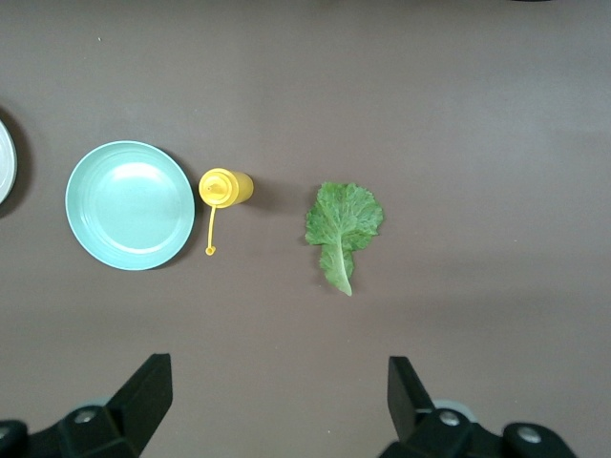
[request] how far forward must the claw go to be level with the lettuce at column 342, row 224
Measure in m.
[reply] approx. 0.407 meters
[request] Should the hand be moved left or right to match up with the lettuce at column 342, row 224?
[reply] right
